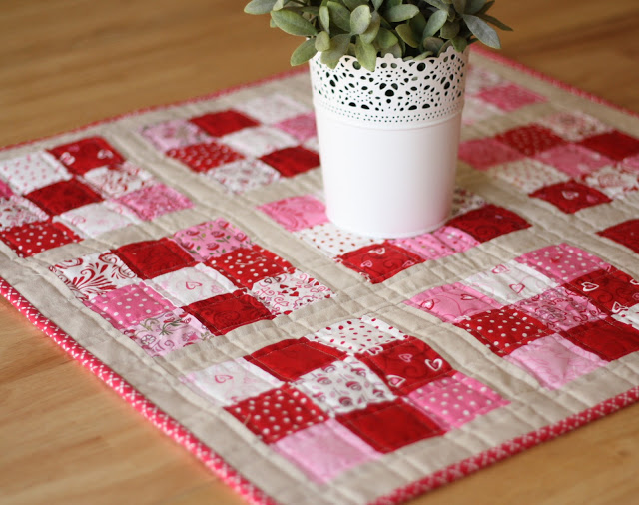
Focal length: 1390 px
is the white ceramic pot at (388, 142) thinner than 6 cm across
(yes/no)
no

Between the white ceramic pot at (388, 142) and the pink fabric square at (325, 450), which is further from where the shot was taken?
white ceramic pot

distance the pink fabric square at (325, 450) and the polka dot fabric square at (277, 413)
In cm, please. Round it.
5

